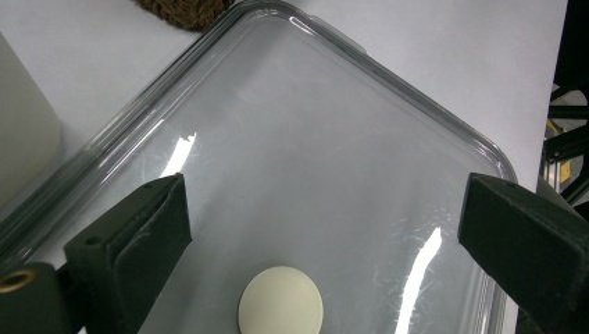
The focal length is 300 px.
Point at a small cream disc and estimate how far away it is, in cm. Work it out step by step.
Position in the image: (281, 304)
Endpoints: (241, 300), (321, 300)
Apparent span = 321 − 241 = 80 px
True span ≈ 3.4 cm
Distance = focal length × true span ÷ apparent span = 300 × 3.4 ÷ 80 = 12.8 cm
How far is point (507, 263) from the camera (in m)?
0.064
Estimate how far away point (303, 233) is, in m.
0.140
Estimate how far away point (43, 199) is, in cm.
11.3
